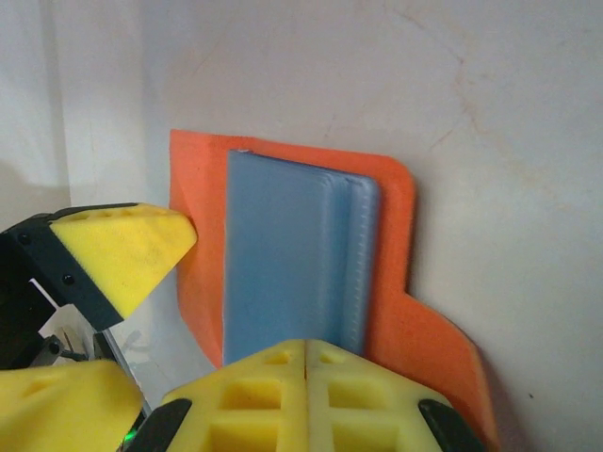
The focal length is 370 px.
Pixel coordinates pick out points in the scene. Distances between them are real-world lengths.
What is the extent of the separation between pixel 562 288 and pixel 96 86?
381 mm

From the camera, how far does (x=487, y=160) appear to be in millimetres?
70

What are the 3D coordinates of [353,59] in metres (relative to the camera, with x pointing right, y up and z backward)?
(0.014, 0.042, -0.093)

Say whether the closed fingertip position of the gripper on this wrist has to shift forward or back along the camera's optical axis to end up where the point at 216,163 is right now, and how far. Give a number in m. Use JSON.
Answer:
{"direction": "forward", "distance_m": 0.060}

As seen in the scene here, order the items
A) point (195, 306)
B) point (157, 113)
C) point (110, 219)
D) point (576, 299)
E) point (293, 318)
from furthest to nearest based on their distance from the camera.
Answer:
point (157, 113)
point (195, 306)
point (110, 219)
point (293, 318)
point (576, 299)

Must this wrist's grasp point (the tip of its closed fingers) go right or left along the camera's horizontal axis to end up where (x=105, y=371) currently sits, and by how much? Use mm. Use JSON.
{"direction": "left", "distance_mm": 43}

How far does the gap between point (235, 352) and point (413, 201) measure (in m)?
0.093

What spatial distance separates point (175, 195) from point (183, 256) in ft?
0.120

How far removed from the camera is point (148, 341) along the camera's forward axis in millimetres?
285

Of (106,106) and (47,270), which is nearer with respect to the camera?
(47,270)

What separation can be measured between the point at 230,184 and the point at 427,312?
0.258 feet

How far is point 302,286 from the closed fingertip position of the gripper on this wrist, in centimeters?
1.9

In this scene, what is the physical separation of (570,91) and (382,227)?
0.043 meters

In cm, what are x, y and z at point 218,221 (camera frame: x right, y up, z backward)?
(-3.5, 0.2, -15.7)

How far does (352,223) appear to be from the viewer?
8.8 cm

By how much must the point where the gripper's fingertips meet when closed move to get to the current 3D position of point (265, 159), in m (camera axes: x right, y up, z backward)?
(-0.012, 0.054, -0.018)

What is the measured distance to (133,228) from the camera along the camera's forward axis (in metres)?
0.168

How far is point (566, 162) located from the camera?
6.0 cm

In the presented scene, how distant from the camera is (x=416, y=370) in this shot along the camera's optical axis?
8.3cm

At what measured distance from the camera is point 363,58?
91mm

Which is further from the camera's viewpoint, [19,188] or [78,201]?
[19,188]

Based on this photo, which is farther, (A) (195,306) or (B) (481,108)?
(A) (195,306)

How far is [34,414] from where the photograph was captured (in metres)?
0.068

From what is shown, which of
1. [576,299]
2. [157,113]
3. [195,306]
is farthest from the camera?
[157,113]

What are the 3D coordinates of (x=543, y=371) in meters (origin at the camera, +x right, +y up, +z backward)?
(0.044, -0.026, -0.066)

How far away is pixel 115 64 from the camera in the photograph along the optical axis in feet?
0.899

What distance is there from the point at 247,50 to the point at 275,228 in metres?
0.068
